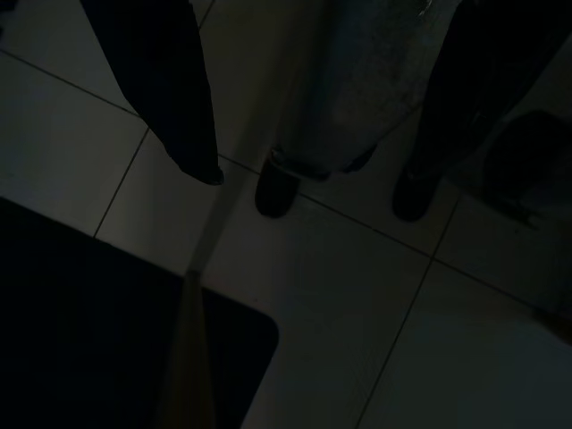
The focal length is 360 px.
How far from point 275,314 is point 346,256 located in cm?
16.2

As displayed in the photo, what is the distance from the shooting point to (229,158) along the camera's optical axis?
0.62 meters

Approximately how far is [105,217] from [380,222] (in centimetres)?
48.2

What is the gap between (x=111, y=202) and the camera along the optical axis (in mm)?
606

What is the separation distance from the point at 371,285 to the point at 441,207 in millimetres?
191

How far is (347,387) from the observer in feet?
2.11

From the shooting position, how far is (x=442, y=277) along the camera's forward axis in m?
0.65

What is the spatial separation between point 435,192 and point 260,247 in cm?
33.2

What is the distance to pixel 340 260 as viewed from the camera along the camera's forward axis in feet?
2.08

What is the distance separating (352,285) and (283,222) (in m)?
0.17

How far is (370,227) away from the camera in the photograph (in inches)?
25.04

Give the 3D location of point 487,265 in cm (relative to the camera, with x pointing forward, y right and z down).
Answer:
(65.0, 37.2, 8.4)

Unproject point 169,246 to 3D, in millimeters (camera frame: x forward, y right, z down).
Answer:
(610, -202, 44)

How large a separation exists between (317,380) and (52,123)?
643 millimetres

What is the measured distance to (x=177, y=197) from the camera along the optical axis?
0.61 m

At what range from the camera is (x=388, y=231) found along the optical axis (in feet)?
2.10

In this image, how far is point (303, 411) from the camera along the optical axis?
637 mm

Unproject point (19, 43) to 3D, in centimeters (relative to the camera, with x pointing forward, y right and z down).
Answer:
(58.8, -44.7, -29.7)
